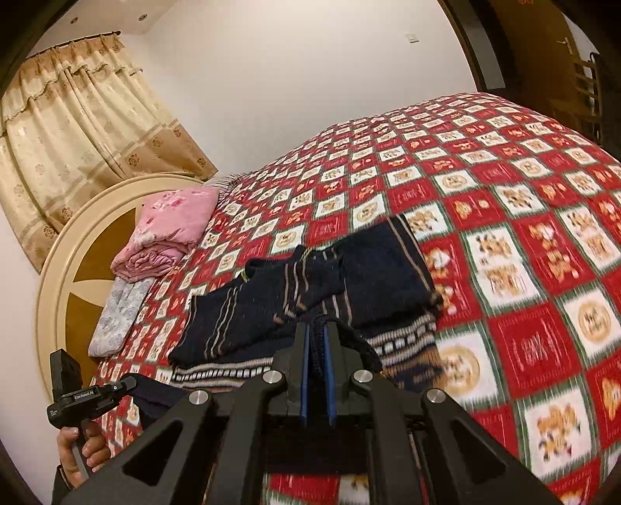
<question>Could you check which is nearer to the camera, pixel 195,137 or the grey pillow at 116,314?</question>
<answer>The grey pillow at 116,314</answer>
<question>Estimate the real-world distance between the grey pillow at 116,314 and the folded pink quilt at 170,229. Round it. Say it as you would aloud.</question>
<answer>Forty-seven centimetres</answer>
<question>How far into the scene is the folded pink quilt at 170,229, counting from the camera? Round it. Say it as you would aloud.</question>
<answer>Eighty-five centimetres</answer>
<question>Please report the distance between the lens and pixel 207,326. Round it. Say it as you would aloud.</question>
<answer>Forty-three centimetres</answer>
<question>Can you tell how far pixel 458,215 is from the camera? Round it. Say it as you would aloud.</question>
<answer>Thirty-three centimetres</answer>
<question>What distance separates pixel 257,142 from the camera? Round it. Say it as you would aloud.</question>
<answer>One hundred seventy-seven centimetres</answer>
